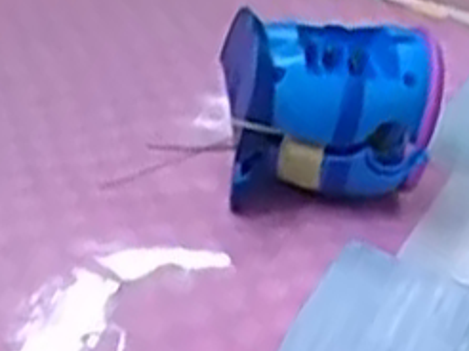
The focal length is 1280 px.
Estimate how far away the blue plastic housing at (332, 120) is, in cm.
55.1
